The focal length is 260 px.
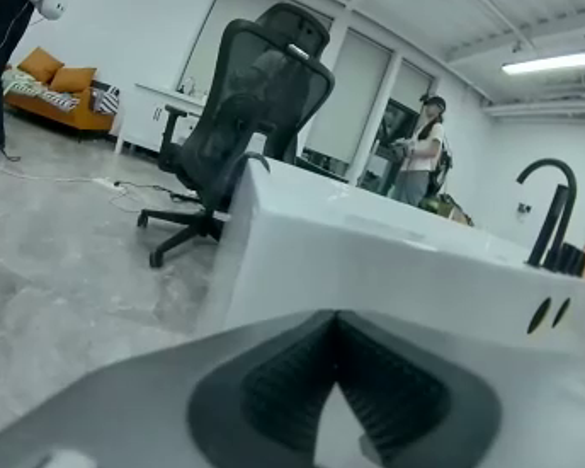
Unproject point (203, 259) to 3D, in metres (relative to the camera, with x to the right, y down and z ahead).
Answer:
(-0.414, 0.124, 1.190)

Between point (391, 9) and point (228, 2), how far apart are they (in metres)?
2.11

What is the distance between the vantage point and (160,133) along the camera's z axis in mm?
2365

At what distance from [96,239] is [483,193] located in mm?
4711

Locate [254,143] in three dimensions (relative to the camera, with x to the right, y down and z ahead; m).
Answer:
(-0.154, -0.344, 0.946)

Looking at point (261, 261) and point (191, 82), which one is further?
point (191, 82)

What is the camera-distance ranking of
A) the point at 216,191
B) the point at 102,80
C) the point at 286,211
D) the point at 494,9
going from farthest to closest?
1. the point at 102,80
2. the point at 494,9
3. the point at 216,191
4. the point at 286,211

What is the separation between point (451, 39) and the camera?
2.38m

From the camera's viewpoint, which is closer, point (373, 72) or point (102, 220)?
point (102, 220)

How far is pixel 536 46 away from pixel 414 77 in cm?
182.4

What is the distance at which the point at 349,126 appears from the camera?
10.494 ft

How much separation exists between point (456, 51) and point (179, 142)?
12.367ft

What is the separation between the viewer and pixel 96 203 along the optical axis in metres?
1.26

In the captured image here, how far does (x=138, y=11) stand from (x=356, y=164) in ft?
11.46

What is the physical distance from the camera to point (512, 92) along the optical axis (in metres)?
2.72

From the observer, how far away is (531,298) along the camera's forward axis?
1.299 ft

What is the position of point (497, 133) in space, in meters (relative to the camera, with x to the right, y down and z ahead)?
(3.451, -1.580, 3.258)

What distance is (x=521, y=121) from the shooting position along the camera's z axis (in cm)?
281.8

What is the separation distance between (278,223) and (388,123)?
12.380 ft

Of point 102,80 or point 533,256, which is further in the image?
point 102,80

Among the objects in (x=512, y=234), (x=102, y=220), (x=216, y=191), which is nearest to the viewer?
(x=216, y=191)

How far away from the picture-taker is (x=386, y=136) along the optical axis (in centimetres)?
341.4

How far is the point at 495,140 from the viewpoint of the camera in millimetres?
3279
